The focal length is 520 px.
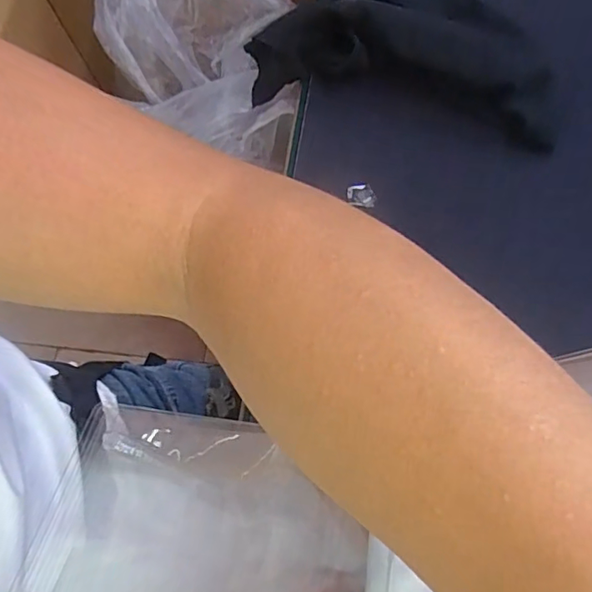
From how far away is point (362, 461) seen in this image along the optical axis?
118 millimetres

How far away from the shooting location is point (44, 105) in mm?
172

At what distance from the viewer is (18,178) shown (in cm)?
16.2

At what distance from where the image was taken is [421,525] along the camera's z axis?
0.347 feet

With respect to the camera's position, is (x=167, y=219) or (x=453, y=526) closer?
(x=453, y=526)

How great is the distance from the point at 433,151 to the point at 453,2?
0.11m

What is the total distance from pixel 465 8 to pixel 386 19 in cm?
6.5

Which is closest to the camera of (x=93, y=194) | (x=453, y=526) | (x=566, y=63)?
(x=453, y=526)

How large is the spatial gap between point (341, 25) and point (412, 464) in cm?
35.2

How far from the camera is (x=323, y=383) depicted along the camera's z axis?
126mm

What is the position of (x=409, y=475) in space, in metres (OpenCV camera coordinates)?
(0.025, 0.040, 0.108)

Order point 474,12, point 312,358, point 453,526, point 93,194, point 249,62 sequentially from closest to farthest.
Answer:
point 453,526 → point 312,358 → point 93,194 → point 474,12 → point 249,62

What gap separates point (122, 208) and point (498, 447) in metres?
0.13

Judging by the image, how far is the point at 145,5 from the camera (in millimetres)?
750

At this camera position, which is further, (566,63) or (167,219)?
(566,63)

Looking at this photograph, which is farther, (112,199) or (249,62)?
(249,62)

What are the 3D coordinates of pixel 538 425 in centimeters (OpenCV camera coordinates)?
(5.0, 2.7, 9.8)

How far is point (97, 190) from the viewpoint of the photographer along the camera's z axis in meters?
0.17

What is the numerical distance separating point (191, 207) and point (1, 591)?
0.26 m

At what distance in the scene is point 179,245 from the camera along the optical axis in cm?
17.0

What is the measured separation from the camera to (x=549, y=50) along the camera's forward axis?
1.176 feet

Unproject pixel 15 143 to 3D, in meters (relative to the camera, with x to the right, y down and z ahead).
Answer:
(-0.079, -0.043, 0.163)
